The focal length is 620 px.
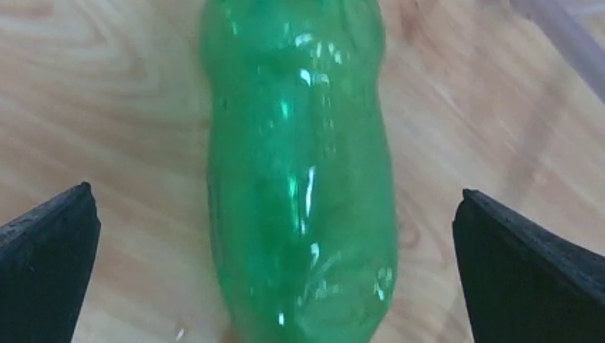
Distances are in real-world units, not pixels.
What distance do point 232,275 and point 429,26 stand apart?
145 millimetres

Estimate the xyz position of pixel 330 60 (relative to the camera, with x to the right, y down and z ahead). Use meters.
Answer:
(0.008, -0.033, 0.183)

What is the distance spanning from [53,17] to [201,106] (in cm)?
5.9

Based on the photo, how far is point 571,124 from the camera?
0.303m

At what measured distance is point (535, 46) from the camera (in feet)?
0.964

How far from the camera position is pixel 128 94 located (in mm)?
211

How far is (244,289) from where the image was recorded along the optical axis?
0.606ft

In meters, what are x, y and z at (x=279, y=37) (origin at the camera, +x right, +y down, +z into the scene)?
(-0.007, -0.039, 0.178)

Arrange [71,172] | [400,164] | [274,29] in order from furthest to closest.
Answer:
[400,164]
[71,172]
[274,29]

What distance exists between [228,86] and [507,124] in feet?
0.504

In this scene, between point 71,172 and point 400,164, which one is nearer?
point 71,172

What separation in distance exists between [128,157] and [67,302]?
3.51 inches

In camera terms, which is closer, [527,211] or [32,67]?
[32,67]

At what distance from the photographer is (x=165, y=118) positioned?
0.711 ft

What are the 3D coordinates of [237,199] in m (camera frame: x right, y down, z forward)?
(-0.020, 0.008, 0.184)

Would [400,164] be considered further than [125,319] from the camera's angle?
Yes

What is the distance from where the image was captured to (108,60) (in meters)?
0.208

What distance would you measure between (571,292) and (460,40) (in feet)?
0.649

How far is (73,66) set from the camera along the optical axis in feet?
0.667

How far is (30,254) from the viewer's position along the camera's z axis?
10.7cm

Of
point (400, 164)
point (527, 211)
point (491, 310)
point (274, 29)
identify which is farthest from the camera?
point (527, 211)

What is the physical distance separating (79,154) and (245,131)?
0.205ft

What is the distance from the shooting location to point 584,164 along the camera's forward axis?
30.6 cm
